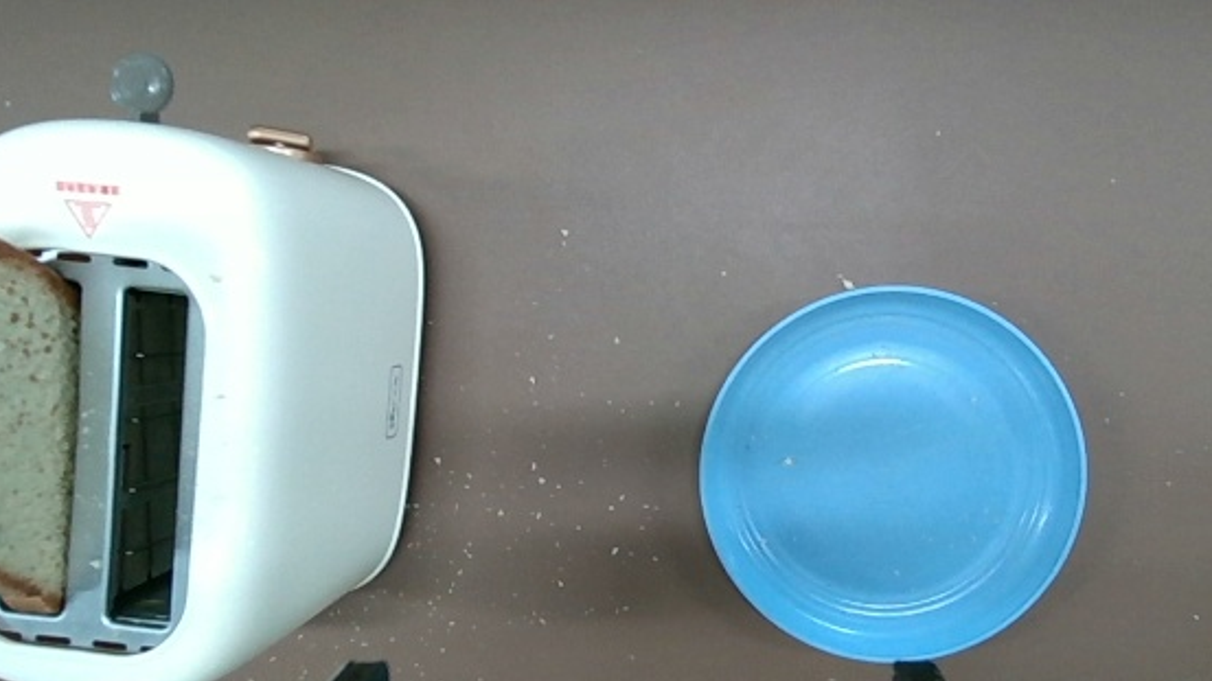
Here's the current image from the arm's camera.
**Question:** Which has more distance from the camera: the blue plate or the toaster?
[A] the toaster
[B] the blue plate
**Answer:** [B]

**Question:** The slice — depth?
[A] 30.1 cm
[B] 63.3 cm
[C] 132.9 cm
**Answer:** [A]

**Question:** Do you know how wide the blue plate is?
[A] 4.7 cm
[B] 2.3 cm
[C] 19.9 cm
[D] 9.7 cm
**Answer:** [C]

